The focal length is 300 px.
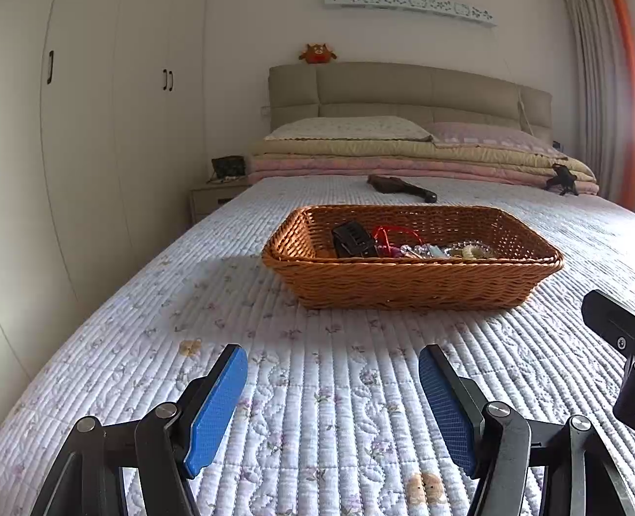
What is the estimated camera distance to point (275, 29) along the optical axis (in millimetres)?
1548

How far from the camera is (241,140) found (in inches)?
73.46

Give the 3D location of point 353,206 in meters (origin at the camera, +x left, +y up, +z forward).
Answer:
(-0.048, 0.069, 0.397)

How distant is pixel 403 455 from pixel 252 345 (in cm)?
14.7

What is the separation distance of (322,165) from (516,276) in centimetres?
102.0

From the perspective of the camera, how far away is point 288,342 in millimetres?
240

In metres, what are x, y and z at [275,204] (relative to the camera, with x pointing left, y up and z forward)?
(0.100, 0.127, 0.707)

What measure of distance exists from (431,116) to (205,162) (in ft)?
4.821

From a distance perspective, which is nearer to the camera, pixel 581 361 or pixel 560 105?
pixel 581 361

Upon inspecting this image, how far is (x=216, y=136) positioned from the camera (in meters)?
1.858

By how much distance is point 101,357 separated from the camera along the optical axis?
0.216 meters

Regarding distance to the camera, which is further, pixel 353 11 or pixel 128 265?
pixel 353 11

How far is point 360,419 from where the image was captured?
0.166m

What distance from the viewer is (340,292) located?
10.39 inches

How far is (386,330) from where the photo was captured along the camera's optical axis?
0.250 metres

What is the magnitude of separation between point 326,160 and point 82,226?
992mm
